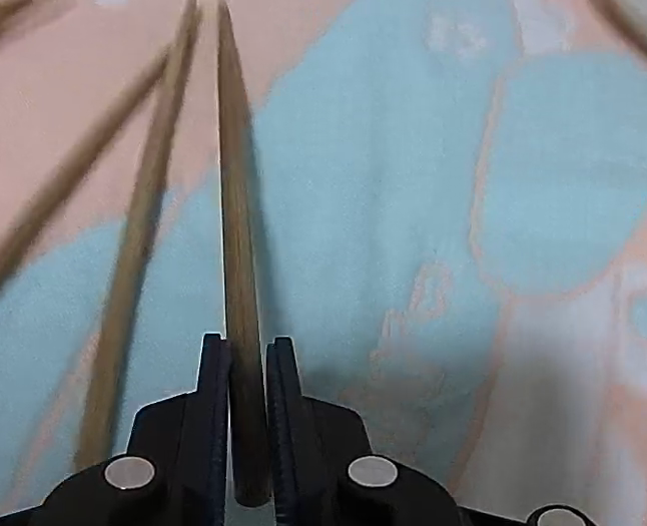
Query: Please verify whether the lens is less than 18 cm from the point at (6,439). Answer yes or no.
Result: yes
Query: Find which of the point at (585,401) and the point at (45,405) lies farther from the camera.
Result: the point at (585,401)
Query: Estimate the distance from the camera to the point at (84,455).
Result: 13.8 cm
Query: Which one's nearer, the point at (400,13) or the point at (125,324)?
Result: the point at (125,324)
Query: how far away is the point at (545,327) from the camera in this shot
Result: 18.4 cm
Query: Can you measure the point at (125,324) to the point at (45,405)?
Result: 3.2 cm
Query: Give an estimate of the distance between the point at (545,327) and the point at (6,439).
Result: 15.7 cm
